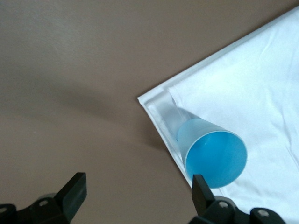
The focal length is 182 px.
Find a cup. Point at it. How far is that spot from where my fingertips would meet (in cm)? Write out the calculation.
Where the fingertips would meet: pixel (139, 182), depth ≈ 16.4 cm
Cup: pixel (215, 156), depth ≈ 24.4 cm
Ahead = object depth - fingertip depth = 24.4 - 16.4 = 8.0 cm
Right of the fingertips ≈ 9.8 cm
Down from the fingertips ≈ -0.5 cm
Distance = sqrt(ahead^2 + right^2 + down^2) = sqrt(8.0^2 + 9.8^2 + (-0.5)^2) = 12.7 cm
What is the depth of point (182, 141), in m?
0.232
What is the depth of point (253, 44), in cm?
25.1
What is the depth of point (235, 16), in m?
0.246
